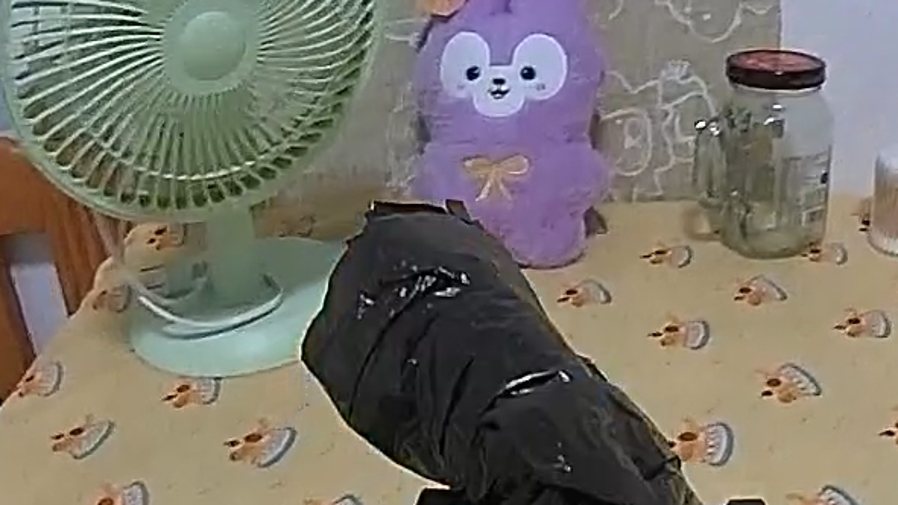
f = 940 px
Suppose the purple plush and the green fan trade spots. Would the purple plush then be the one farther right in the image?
no
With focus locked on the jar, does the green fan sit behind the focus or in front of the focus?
in front of the focus
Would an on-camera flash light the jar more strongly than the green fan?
no
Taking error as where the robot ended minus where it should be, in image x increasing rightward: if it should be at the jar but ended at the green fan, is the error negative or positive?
negative
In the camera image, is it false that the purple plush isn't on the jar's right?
no
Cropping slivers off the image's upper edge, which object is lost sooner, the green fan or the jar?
the green fan
